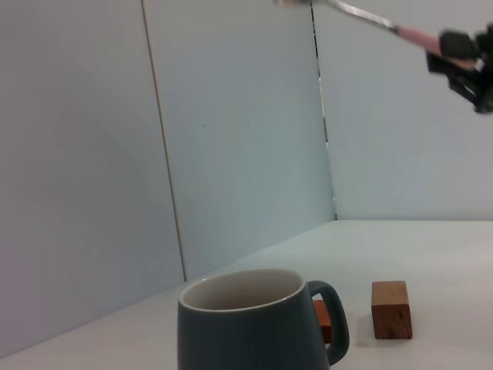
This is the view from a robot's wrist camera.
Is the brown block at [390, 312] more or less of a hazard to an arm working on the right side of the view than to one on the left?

more

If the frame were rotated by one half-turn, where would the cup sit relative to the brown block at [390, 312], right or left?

right

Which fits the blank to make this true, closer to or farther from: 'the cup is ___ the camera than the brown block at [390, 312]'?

closer to

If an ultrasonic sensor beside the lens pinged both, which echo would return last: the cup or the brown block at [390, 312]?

the brown block

